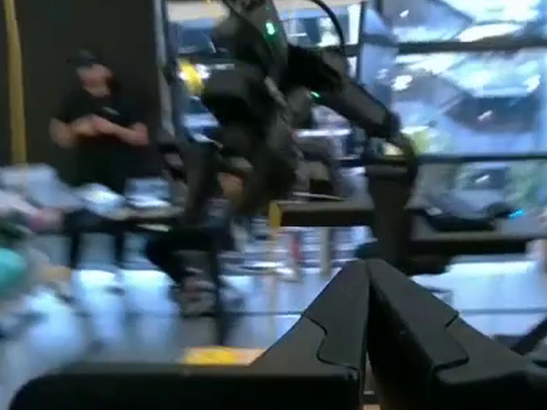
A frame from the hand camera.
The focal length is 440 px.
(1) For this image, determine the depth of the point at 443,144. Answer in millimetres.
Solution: 2998
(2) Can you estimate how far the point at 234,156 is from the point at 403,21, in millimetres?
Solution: 2904
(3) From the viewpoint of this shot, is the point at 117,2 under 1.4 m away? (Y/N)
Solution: N
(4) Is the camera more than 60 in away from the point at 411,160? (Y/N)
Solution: N
